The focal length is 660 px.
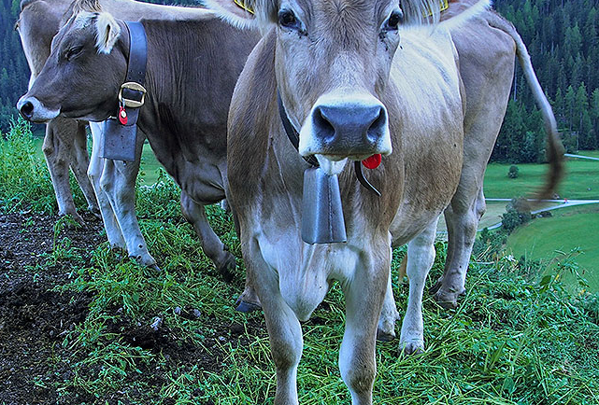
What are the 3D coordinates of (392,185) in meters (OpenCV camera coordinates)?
(0.38, -0.07, 2.66)

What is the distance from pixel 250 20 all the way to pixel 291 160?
21.6 inches

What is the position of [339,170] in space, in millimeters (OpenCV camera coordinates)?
(143, -113, 2327)

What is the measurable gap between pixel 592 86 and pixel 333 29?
827 cm

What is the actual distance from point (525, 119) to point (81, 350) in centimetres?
456

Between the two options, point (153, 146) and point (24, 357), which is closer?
point (24, 357)

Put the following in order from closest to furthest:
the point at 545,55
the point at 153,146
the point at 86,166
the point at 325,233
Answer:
the point at 325,233, the point at 153,146, the point at 86,166, the point at 545,55

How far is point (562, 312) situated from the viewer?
4.51 metres

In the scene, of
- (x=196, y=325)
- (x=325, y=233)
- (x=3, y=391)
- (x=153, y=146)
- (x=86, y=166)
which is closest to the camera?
(x=325, y=233)

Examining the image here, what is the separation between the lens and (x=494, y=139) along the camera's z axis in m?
4.66

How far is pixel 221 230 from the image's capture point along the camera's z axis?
5.53 m

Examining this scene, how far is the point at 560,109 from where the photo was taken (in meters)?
8.37

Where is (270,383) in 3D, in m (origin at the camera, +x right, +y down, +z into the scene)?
(-0.15, 0.92, 3.38)

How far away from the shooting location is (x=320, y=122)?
188 cm

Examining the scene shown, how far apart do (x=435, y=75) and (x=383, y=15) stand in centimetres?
155

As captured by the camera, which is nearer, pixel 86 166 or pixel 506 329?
pixel 506 329

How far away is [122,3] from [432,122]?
2.95m

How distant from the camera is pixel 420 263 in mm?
3849

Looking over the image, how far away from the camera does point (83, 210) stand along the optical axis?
6.36 meters

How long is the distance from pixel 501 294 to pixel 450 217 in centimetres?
74

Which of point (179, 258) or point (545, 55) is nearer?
point (179, 258)

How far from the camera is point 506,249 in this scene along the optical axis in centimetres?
661

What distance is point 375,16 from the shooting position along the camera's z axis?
2167 mm
